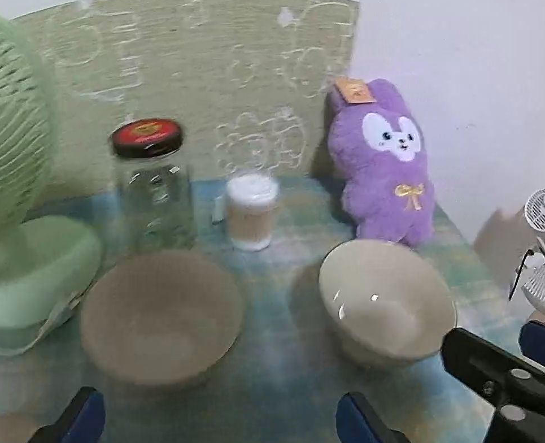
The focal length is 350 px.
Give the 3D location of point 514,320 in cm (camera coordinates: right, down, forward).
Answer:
(31.7, 10.3, 35.5)

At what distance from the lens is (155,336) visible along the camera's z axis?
264mm

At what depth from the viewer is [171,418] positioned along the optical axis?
229 millimetres

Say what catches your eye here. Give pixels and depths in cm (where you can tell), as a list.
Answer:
- glass jar [154, 198]
- cotton-swab tub [251, 211]: 36.0 cm
- purple plush rabbit [385, 181]: 39.3 cm

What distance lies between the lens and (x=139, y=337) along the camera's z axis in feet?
0.838

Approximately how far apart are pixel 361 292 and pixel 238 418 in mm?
156

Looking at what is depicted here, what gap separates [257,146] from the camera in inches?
18.53

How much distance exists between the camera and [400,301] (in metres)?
0.309

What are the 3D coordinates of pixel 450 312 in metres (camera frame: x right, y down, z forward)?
(0.155, 0.068, 0.263)

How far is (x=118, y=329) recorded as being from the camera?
9.53 inches

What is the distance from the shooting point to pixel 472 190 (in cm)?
63.3

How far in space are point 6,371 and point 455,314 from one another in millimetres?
411

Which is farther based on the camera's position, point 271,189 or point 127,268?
point 271,189

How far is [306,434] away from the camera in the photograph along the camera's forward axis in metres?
0.233

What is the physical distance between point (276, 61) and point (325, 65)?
6.5 cm

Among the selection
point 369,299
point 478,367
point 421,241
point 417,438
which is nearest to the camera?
point 478,367

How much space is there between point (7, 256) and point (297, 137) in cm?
39.5

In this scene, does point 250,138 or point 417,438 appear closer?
point 417,438
